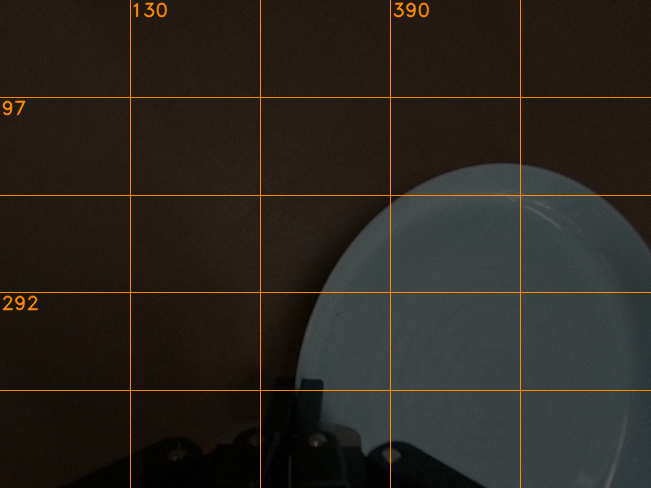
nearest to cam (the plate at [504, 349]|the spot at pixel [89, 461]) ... The spot at pixel [89, 461].
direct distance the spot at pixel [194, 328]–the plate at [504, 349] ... 12.7 centimeters.
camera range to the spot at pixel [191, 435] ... 17.1 centimeters.
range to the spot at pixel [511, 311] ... 19.0 centimeters.
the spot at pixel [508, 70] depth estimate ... 21.7 centimeters.
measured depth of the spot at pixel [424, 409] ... 18.0 centimeters.
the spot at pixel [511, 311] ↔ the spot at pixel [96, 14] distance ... 20.7 centimeters.
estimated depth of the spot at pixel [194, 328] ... 17.5 centimeters.
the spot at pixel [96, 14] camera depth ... 17.8 centimeters.
